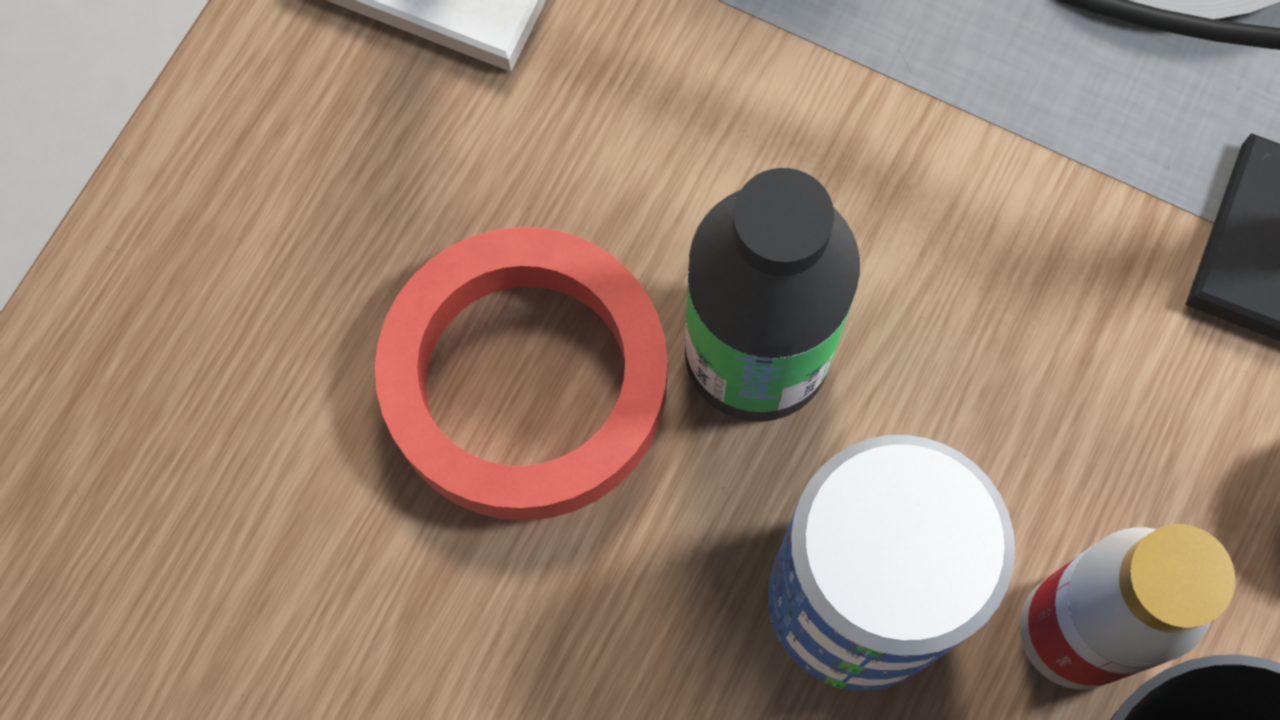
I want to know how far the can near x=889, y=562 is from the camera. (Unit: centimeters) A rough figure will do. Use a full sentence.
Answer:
From where the picture was taken, the can near x=889, y=562 is about 49 centimetres away.
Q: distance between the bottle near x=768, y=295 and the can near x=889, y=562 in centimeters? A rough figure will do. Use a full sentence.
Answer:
The distance of the bottle near x=768, y=295 from the can near x=889, y=562 is about 9 centimetres.
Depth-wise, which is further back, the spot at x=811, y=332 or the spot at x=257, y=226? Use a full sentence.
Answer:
When the spot at x=811, y=332 and the spot at x=257, y=226 are compared by camera distance, the farther is the spot at x=257, y=226.
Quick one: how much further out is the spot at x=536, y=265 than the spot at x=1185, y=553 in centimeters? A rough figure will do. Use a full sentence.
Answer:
The distance from the camera to the spot at x=536, y=265 exceeds that to the spot at x=1185, y=553 by 14 centimetres.
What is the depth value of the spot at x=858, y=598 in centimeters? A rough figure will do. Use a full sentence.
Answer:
The camera depth at the spot at x=858, y=598 is 49 centimetres.
